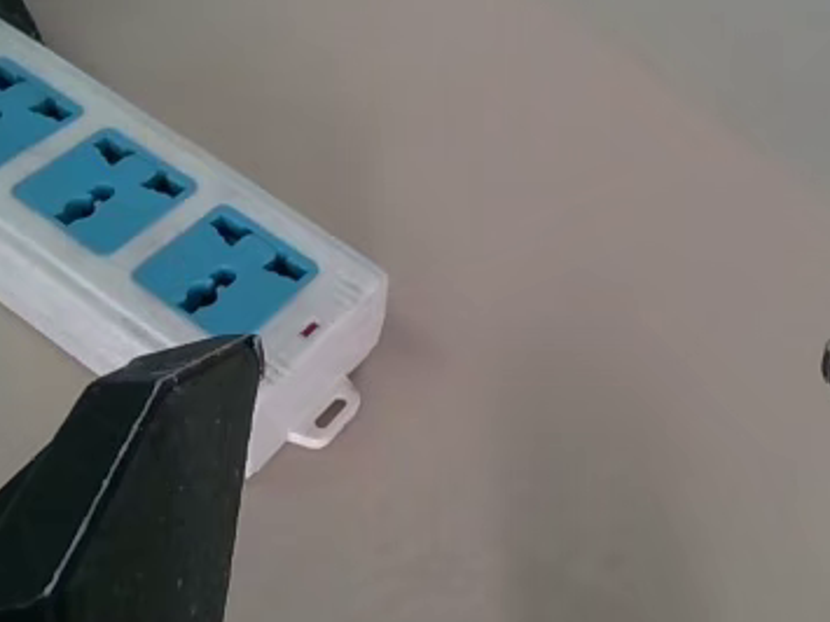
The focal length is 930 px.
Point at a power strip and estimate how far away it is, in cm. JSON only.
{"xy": [127, 244], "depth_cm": 21.7}
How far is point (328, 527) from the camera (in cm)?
22.5
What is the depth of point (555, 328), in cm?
28.0
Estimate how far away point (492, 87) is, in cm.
34.4
